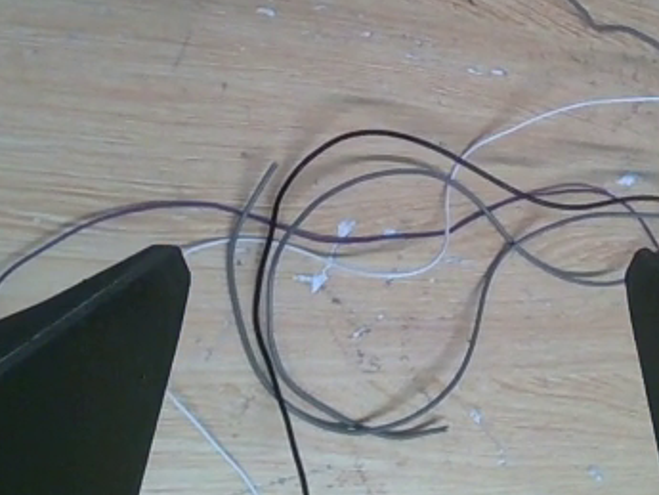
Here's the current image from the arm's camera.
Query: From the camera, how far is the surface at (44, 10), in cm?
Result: Around 32.6 cm
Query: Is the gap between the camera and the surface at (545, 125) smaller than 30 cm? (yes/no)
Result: No
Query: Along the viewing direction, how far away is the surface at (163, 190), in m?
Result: Around 0.342 m
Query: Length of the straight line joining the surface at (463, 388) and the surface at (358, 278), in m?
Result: Around 0.083 m
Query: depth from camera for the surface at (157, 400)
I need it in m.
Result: Around 0.140 m
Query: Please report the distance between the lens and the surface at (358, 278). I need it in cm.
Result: Around 37.3 cm
